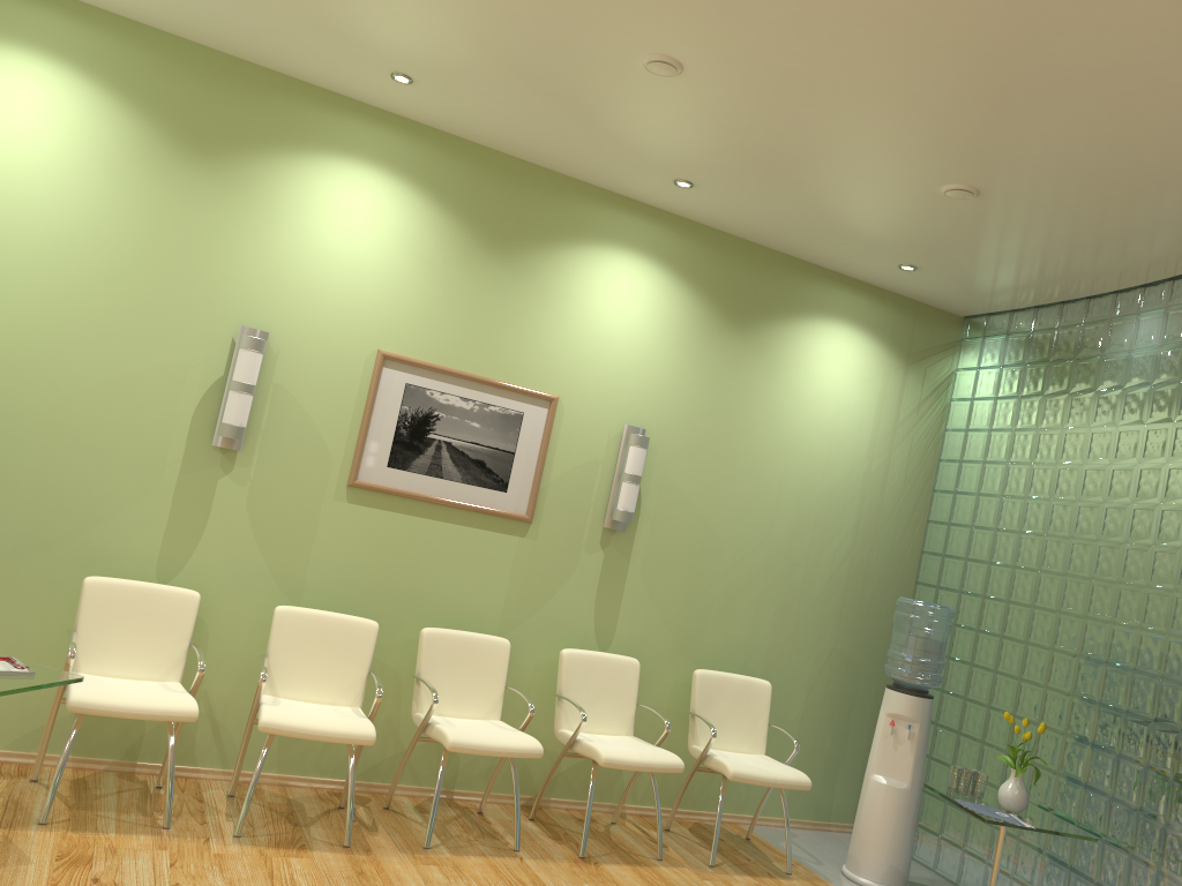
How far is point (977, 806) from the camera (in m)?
4.85
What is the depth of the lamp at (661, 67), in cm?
398.2
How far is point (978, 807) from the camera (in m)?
4.83
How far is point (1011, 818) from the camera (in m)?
4.75
